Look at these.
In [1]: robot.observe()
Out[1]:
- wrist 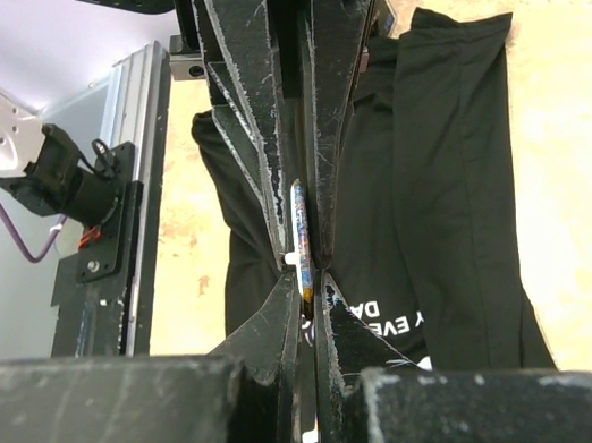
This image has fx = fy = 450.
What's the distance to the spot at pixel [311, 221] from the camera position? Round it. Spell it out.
five inches
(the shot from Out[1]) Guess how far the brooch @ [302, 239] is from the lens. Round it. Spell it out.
five inches
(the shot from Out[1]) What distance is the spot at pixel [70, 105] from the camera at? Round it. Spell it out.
thirty-one inches
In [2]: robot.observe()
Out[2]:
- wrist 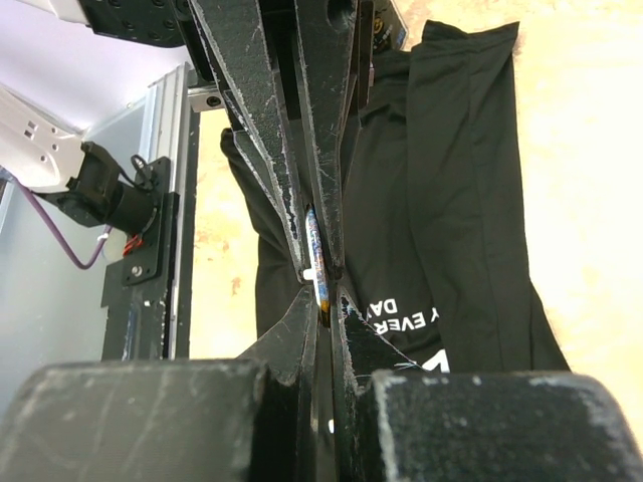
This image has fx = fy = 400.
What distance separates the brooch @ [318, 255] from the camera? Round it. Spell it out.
five inches
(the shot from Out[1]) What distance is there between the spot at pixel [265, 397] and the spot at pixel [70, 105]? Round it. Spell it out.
thirty-four inches
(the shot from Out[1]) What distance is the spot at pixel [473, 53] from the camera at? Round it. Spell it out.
sixteen inches
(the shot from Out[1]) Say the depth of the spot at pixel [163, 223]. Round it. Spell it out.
twenty-two inches
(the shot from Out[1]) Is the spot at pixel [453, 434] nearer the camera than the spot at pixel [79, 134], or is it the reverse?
the spot at pixel [453, 434]
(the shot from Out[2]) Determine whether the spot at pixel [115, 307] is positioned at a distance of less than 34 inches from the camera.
yep
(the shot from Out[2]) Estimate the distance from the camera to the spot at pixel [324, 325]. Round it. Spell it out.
five inches
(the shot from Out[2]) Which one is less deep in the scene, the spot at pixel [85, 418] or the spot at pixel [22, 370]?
the spot at pixel [85, 418]
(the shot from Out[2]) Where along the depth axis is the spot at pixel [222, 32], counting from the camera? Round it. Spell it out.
four inches
